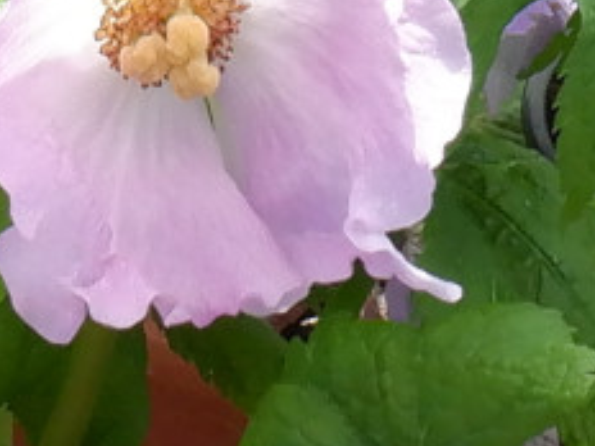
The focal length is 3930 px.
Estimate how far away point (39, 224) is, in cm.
53.5
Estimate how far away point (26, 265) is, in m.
0.537
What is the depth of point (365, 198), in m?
0.537
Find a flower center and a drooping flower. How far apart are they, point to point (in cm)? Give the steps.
Flower center: pixel (170, 26), depth ≈ 53.7 cm
Drooping flower: pixel (206, 108), depth ≈ 55.5 cm
Offset across the image ≈ 1.1 cm
Depth offset = 55.5 - 53.7 = 1.8 cm
Total distance = √(offset across the image² + depth offset²) = √(1.1² + 1.8²) = 2.1 cm
